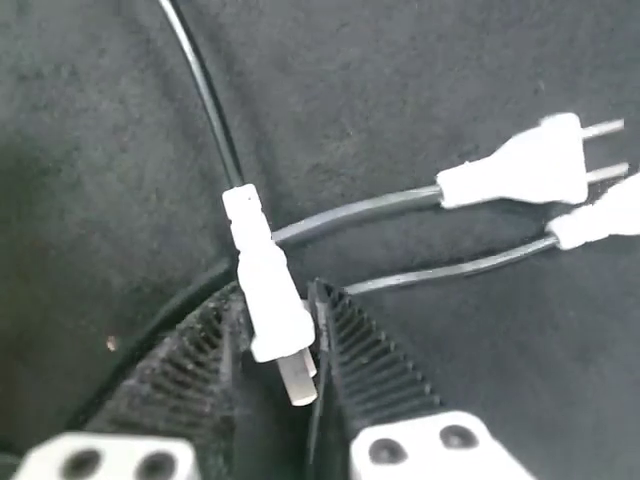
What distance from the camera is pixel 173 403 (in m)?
0.085

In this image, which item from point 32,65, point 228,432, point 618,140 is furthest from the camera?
point 618,140

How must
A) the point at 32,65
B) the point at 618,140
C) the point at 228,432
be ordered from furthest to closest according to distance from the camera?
1. the point at 618,140
2. the point at 32,65
3. the point at 228,432

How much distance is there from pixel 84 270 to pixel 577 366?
0.496 feet

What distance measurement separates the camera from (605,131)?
137 mm

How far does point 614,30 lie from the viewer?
5.24 inches

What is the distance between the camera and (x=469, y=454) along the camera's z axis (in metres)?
0.074

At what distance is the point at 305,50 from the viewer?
0.122 metres

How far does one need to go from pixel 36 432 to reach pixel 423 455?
0.110 meters

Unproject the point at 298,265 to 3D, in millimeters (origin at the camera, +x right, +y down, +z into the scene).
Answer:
(-5, 9, 129)

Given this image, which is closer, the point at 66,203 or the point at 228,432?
the point at 228,432

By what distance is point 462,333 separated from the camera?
139mm

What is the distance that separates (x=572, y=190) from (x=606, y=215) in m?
0.015

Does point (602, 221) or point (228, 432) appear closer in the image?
point (228, 432)

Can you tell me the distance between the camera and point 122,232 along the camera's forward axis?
12.2 centimetres

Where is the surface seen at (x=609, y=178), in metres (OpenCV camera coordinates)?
(0.089, -0.017, 0.138)

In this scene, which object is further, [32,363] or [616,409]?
[616,409]

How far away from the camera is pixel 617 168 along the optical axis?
139 mm

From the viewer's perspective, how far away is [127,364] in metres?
0.126

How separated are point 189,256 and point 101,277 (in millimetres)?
24

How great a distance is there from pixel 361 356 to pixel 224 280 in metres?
0.047

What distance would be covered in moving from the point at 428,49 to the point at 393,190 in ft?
0.131

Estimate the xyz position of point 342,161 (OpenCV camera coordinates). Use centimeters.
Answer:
(0.8, -2.0, 12.7)
